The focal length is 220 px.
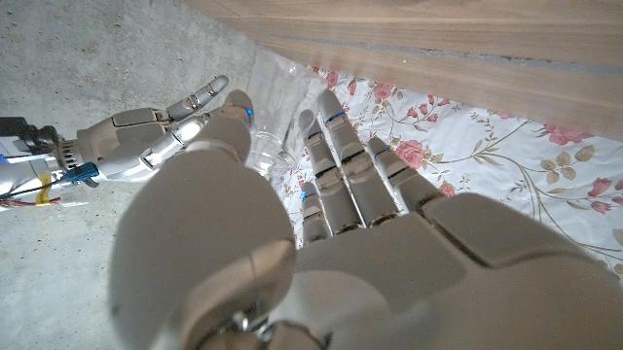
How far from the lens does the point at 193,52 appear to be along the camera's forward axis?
66.2cm

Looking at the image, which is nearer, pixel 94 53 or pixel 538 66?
pixel 538 66

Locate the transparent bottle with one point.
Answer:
(275, 116)

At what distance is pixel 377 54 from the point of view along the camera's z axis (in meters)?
0.381

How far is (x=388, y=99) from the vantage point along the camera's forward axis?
609mm

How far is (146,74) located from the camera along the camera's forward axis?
616 mm

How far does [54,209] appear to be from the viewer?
62.2 centimetres

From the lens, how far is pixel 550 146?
1.273 feet

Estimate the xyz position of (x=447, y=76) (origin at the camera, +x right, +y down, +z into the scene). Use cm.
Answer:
(22.4, -15.3, 34.6)

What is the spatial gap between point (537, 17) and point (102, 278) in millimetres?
1184

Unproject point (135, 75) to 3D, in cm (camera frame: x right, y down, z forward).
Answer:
(-47.5, -27.0, 60.2)

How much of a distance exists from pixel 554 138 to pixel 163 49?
0.921 metres

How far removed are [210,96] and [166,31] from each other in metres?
0.481

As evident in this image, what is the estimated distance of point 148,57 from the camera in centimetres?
60.4

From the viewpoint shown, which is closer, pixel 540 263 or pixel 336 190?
pixel 540 263

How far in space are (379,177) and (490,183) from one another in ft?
1.585

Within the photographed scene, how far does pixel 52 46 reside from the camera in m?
0.493
